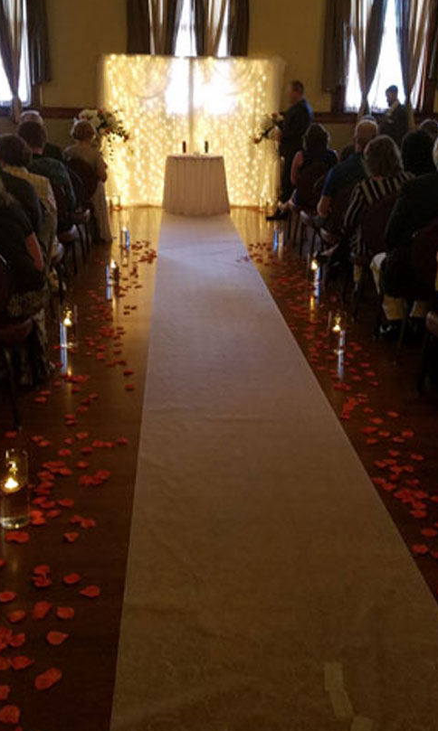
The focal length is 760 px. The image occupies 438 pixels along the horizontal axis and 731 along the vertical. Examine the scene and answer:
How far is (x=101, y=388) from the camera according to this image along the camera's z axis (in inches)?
169

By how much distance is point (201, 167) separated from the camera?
999 cm

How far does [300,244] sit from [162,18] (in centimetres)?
463

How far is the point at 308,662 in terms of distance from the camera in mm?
2221

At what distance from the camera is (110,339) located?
16.9ft

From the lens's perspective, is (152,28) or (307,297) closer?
(307,297)

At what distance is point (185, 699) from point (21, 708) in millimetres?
437

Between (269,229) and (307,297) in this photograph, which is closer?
(307,297)

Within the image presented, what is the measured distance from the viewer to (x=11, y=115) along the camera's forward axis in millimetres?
10745

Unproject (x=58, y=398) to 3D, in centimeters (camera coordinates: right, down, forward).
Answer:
(-87, 18, 416)

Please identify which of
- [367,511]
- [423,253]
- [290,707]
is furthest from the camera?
[423,253]

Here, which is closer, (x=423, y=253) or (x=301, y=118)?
(x=423, y=253)

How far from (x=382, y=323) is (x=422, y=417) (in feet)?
4.46

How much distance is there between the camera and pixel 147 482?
10.6 ft

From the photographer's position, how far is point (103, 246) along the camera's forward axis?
843 centimetres

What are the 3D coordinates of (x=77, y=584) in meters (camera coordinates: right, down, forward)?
(-0.47, 0.73, 2.58)

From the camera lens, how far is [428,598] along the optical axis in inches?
99.0

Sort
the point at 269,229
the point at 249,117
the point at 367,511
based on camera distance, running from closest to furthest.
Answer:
the point at 367,511 → the point at 269,229 → the point at 249,117

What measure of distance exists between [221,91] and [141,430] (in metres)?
8.65

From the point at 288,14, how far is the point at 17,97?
4044mm

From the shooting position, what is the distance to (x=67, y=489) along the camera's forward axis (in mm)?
3184

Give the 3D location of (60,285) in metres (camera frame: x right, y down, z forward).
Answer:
(-1.23, -0.63, 5.88)

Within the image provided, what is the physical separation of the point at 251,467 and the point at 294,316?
2.48m
